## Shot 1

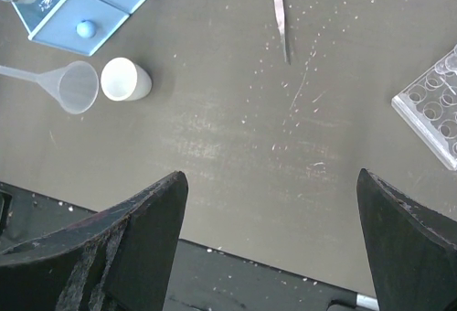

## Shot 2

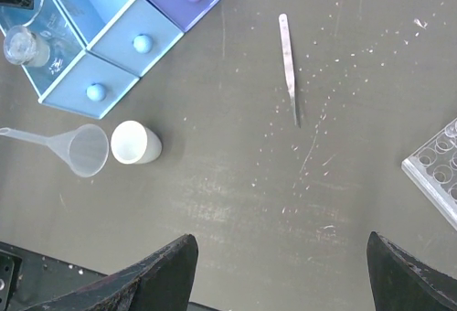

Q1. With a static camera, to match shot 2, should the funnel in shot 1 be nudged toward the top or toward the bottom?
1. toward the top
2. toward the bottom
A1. 2. toward the bottom

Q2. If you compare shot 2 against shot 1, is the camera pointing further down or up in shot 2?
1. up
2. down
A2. 1. up

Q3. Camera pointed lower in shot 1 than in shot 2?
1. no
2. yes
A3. 2. yes

